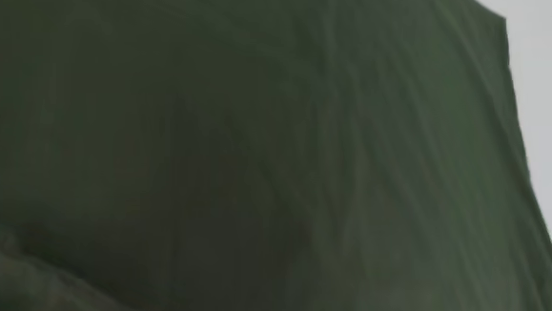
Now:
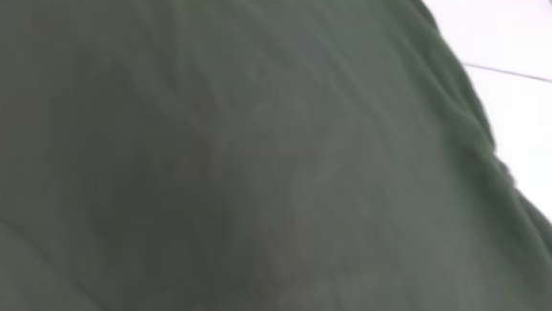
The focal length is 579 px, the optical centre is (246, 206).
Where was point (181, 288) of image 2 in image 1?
out of view
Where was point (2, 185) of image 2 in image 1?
[202, 295]
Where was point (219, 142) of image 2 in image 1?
[359, 310]
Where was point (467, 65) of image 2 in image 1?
out of view
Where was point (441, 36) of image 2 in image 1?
out of view
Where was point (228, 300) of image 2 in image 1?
out of view
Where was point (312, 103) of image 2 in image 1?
[438, 298]
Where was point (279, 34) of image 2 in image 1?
[427, 228]
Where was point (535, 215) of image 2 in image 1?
out of view
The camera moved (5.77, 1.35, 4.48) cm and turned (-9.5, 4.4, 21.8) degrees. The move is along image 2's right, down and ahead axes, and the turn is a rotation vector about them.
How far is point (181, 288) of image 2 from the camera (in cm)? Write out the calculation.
In image 1: out of view, so can't triangulate
Estimated depth ≈ 23.4 cm
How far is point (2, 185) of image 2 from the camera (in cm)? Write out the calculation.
In image 1: (202, 295)
Lens distortion: small
With the camera's turn undone = (202, 295) rotated by (9.5, -4.4, -21.8) degrees = (177, 219)
Shift in x = 177 − 2 = 175 px
Pixels from centre = 177 − 246 = -69 px
Depth = (focal length × move right − pixels from centre × move ahead) / shift = (579 × 5.77 − (-69) × 4.48) / 175 = (3340.83 − (-309.12)) / 175 = 3649.95 / 175 = 20.9 cm
